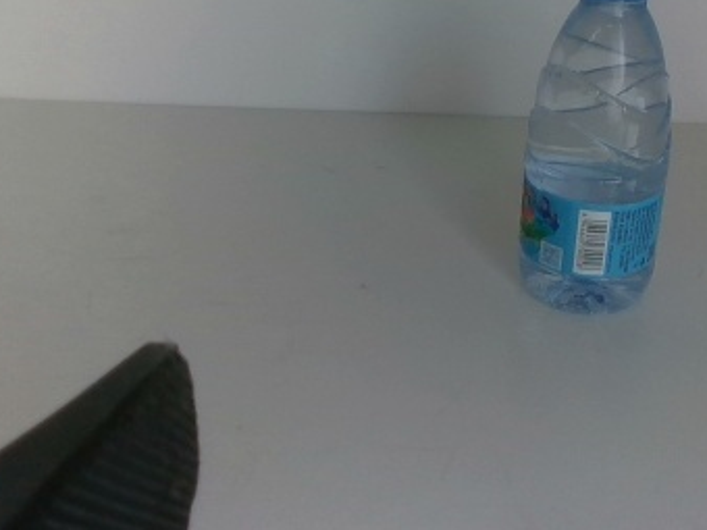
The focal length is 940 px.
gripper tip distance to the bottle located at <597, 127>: 29.9 cm
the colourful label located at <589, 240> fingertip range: 31.3 cm
